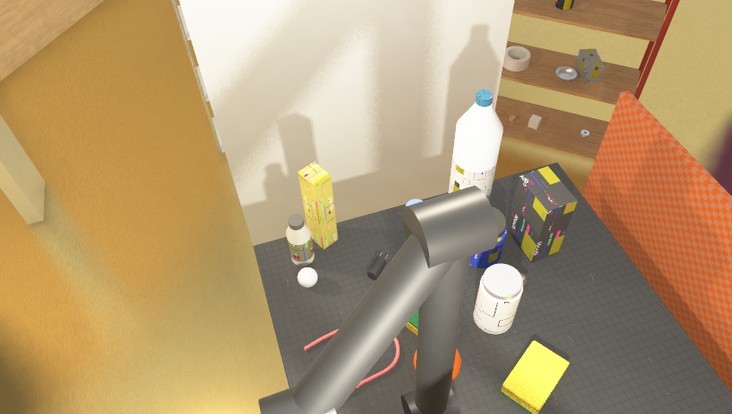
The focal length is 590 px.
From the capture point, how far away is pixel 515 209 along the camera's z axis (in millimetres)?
1182

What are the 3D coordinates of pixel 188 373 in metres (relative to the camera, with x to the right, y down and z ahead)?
(-0.606, 0.570, 2.019)

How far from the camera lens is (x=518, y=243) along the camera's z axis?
4.001 feet

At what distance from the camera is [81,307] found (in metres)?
2.201

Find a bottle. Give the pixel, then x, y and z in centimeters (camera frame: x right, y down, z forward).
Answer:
[476,146], at (20.6, -11.3, 109.6)

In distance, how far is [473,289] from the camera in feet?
3.807

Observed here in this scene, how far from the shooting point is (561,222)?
44.14 inches

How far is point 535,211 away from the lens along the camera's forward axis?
110.9 cm

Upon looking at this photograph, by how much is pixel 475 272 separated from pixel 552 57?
1681mm

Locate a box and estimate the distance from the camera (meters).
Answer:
(540, 213), 1.093 meters

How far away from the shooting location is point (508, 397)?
101.5cm

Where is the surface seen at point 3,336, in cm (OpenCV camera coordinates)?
(-130.6, 46.8, 213.3)

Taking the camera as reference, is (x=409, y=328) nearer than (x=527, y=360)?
No

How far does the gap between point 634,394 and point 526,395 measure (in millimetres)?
194

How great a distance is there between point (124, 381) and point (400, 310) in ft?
5.725

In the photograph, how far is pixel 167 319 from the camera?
2157 mm

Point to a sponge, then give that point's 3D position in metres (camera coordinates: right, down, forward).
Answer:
(534, 378), at (0.288, 0.292, 1.008)

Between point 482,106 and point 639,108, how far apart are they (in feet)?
1.339

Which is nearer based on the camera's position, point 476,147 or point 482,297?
point 482,297

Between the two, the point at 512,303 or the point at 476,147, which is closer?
the point at 512,303
